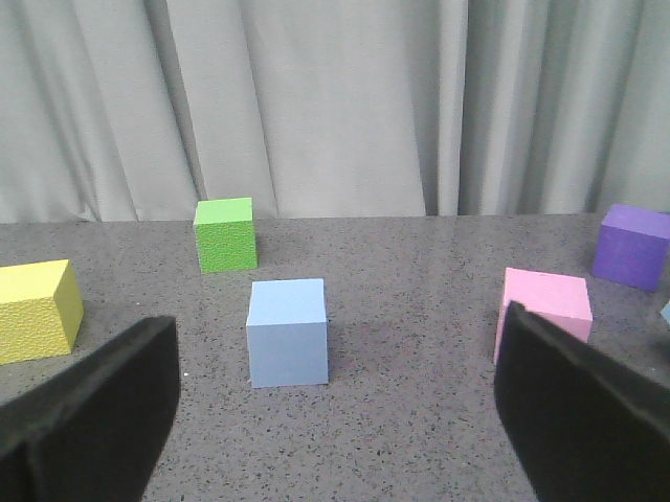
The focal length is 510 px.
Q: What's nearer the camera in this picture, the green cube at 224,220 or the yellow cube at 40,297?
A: The yellow cube is closest.
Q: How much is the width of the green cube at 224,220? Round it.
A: It measures about 6 cm.
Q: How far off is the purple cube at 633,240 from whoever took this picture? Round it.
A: 50 cm or so.
